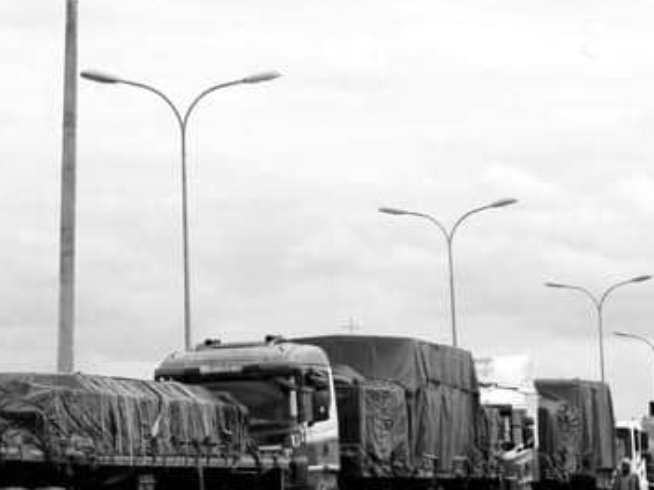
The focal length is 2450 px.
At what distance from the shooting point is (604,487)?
53750 millimetres

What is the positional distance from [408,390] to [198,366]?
6551 mm

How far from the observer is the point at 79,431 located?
25710mm

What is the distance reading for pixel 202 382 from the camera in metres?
33.8

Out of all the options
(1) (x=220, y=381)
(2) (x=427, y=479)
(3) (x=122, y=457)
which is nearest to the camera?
(3) (x=122, y=457)

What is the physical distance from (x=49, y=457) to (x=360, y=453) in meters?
12.2

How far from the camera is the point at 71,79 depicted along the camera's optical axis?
1445 inches

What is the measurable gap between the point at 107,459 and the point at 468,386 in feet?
60.9

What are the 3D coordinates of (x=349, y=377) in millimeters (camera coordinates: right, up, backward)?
(339, -2001, -37242)

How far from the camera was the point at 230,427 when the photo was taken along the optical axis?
30799 millimetres

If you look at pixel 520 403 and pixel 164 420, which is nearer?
pixel 164 420

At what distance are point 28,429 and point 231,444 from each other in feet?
20.3

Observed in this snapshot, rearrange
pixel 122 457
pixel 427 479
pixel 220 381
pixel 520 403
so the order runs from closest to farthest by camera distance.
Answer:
pixel 122 457
pixel 220 381
pixel 427 479
pixel 520 403

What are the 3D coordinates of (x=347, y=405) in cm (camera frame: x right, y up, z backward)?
(31, -238, -3663)

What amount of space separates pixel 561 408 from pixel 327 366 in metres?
17.2

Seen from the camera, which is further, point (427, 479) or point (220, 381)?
point (427, 479)

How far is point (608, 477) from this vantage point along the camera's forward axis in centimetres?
5390

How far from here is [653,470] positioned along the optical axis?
58814mm

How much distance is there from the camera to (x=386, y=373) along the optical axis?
1557 inches

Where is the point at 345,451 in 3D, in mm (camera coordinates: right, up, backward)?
(276, -3058, -36433)

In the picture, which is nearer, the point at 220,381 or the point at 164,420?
the point at 164,420

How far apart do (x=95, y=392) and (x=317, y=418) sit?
8.42 meters

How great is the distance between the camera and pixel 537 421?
49571 mm
